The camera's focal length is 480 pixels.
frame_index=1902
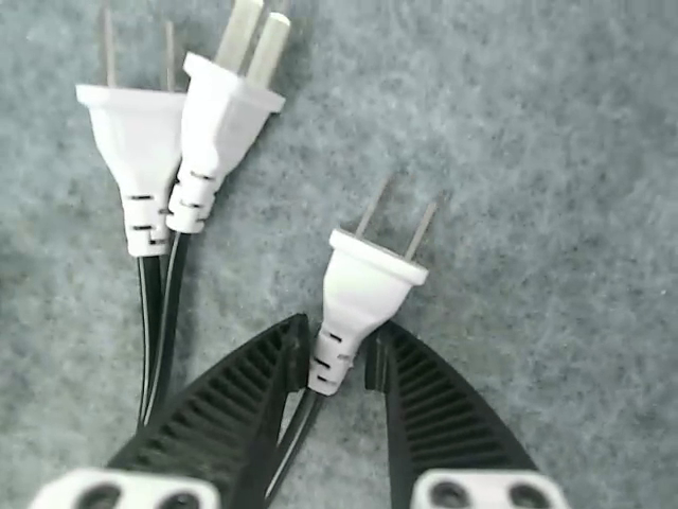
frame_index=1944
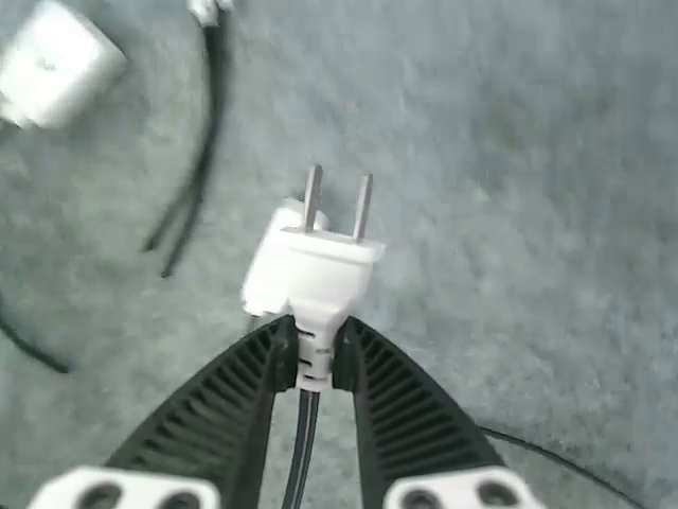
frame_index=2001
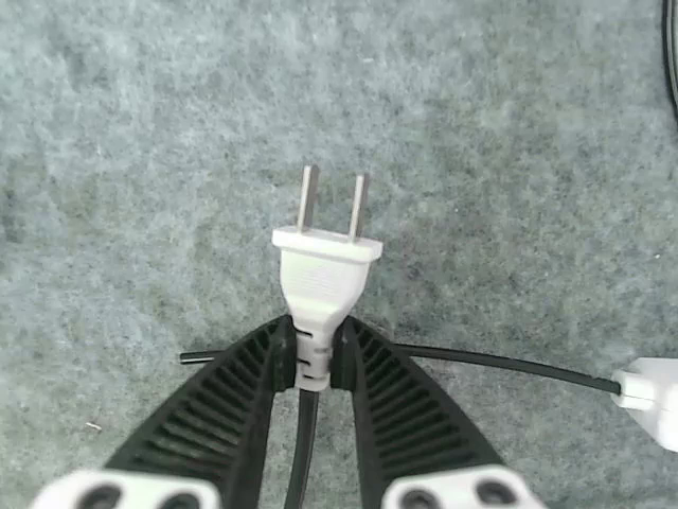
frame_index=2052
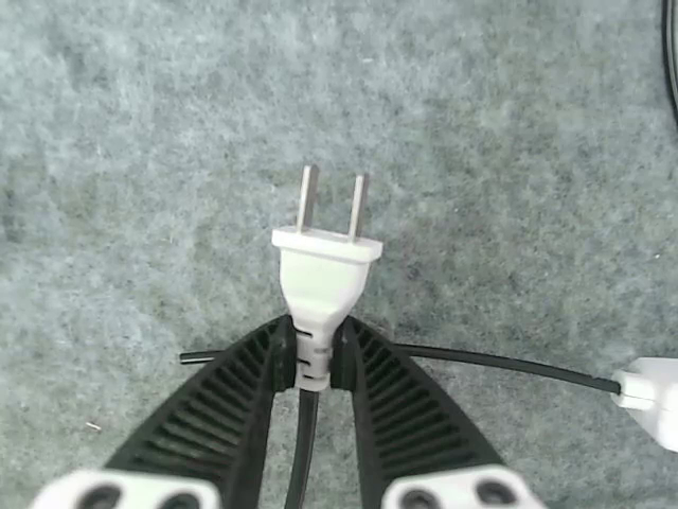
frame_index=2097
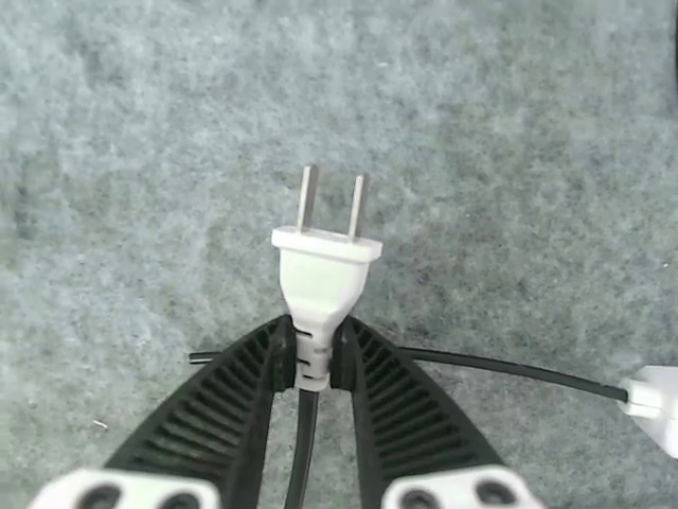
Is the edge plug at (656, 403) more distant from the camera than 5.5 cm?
yes
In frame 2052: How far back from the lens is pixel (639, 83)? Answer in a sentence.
I'd say 14.0 cm.
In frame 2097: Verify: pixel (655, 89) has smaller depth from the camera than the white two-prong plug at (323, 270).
no
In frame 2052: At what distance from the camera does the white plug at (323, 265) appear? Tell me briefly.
11.1 cm.
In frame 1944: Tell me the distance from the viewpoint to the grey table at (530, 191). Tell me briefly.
About 24.3 cm from the camera.
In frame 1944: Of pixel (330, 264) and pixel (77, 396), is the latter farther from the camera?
yes
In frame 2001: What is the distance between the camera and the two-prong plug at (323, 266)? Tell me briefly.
About 11.1 cm from the camera.
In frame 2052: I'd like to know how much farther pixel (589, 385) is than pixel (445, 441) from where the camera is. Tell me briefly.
5.5 cm, approximately.
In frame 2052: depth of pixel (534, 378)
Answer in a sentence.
Pixel (534, 378) sits about 14.7 cm away.
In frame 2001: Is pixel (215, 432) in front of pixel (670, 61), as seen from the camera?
yes
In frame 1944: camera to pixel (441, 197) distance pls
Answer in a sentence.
That's 24.4 cm.
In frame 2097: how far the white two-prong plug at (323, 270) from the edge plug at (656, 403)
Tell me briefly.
About 9.9 cm apart.
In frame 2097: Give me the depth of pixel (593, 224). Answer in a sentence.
That's 14.3 cm.
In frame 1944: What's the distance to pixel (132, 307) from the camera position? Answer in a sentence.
I'd estimate 25.3 cm.
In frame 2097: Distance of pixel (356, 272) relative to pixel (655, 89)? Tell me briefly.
About 10.7 cm, straight-line.
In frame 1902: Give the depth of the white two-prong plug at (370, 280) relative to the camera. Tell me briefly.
Approximately 11.4 cm.
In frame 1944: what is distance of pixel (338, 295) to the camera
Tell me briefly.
Maybe 11.4 cm.
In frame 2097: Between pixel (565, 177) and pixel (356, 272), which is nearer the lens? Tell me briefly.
Looks like pixel (356, 272).
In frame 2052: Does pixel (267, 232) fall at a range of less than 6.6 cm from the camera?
no
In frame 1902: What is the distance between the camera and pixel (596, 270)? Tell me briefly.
Roughly 12.7 cm from the viewpoint.
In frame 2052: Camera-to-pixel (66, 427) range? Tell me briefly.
Looks like 14.4 cm.
